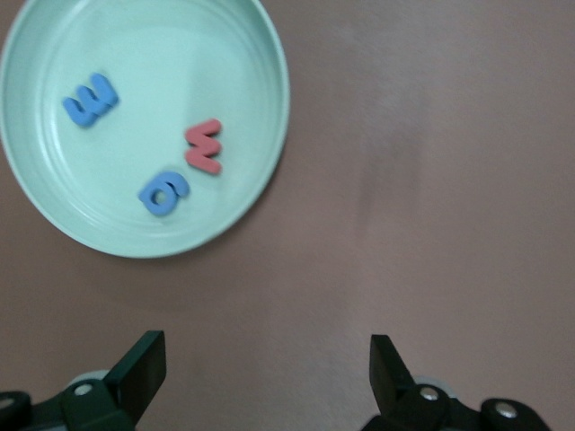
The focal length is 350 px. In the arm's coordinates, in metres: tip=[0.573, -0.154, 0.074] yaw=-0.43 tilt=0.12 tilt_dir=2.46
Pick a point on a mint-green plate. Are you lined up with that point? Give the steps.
Mint-green plate: pixel (262, 63)
Where the gripper would land: (289, 301)
Gap right in the picture ≈ -0.012 m
Gap up in the picture ≈ 0.161 m
Picture right, in the arm's axes = (cos(yaw), sin(yaw)) = (cos(-0.43), sin(-0.43)) = (0.909, -0.417)
Picture up, in the arm's axes = (-sin(yaw), cos(yaw)) = (0.417, 0.909)
Move = gap right × picture right + gap up × picture up = -0.012 × (0.909, -0.417) + 0.161 × (0.417, 0.909) = (0.056, 0.151) m
Target = tip + move = (0.573, -0.154) + (0.056, 0.151) = (0.629, -0.003) m
Distance to move = √(0.056² + 0.151²) = 0.161 m
Lined up (within 0.02 m)? 0.161 ≥ 0.02, so no
